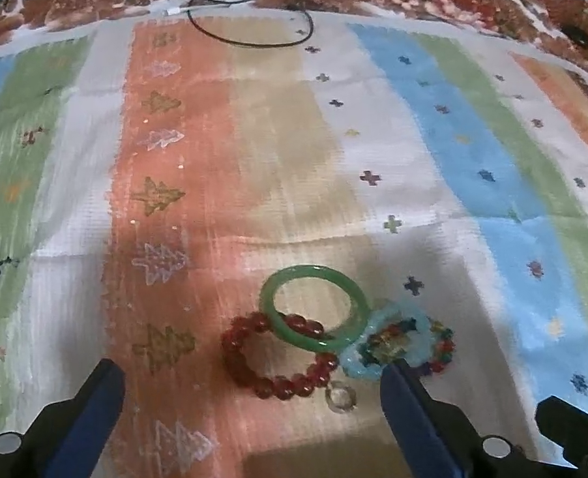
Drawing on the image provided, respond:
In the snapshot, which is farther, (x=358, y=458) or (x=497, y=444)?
(x=358, y=458)

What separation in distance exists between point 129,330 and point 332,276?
151 mm

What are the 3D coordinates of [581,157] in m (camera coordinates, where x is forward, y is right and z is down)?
(0.476, 0.431, -0.126)

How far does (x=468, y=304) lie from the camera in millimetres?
300

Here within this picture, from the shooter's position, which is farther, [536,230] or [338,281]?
[536,230]

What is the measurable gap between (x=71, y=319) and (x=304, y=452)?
0.18 metres

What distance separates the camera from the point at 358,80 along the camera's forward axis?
18.31 inches

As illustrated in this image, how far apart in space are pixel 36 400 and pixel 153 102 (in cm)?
31.2

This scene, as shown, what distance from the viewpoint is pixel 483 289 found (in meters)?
0.31

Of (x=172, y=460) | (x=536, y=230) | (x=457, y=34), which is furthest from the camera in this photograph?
(x=457, y=34)

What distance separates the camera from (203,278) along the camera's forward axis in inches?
11.04

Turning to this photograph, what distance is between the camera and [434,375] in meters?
0.26

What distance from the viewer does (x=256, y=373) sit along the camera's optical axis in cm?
24.6

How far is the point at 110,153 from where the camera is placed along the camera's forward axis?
13.30 inches

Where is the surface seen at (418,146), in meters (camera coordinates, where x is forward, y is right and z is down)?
(0.405, 0.133, -0.099)

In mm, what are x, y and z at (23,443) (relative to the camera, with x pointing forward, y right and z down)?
(63, -57, 44)

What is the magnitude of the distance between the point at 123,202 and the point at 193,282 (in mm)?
97

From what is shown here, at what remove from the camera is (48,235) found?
0.912 ft

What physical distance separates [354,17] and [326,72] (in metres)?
0.21

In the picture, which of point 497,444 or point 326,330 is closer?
point 497,444

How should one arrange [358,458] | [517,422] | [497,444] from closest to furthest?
[497,444]
[358,458]
[517,422]

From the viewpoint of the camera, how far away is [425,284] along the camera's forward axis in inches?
12.06

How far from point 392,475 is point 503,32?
852 mm
